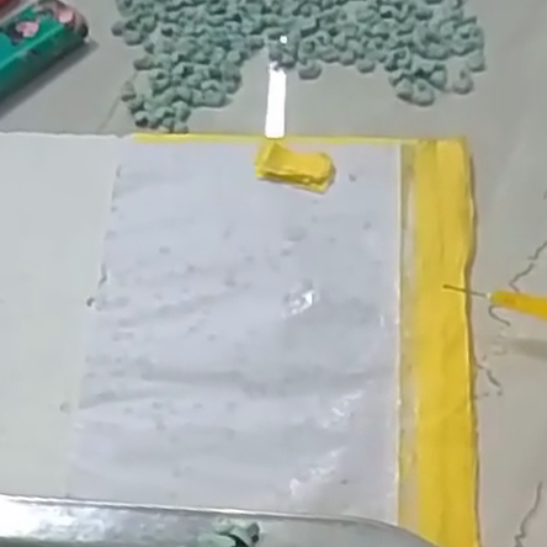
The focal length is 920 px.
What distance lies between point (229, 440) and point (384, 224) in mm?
85

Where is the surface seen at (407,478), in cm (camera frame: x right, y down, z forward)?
(3.5, 5.4, 24.0)

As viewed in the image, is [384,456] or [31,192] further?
[31,192]

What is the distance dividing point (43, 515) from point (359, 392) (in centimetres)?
9.2

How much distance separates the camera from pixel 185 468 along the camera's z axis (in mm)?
240

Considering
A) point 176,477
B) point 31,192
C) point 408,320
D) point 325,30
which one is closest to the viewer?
point 176,477

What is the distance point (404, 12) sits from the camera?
1.123 ft

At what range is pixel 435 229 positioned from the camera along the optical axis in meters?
0.28

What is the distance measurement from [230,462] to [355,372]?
44mm

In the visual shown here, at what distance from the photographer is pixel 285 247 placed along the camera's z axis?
280mm

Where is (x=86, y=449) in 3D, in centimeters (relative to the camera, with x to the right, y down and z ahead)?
(-5.1, 4.8, 24.3)

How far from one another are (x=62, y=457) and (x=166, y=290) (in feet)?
0.20

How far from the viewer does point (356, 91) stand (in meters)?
0.32

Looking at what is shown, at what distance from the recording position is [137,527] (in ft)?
0.71

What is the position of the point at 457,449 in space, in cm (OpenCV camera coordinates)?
(4.9, 4.7, 24.5)

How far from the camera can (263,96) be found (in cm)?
32.2

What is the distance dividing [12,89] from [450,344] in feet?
0.56

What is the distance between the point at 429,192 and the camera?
0.29 metres

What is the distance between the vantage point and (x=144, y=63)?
330 mm

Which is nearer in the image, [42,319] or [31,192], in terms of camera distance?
[42,319]

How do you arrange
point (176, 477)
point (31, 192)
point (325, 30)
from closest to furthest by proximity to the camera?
point (176, 477)
point (31, 192)
point (325, 30)

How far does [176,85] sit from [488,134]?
105 millimetres

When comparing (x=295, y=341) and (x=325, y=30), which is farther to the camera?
(x=325, y=30)
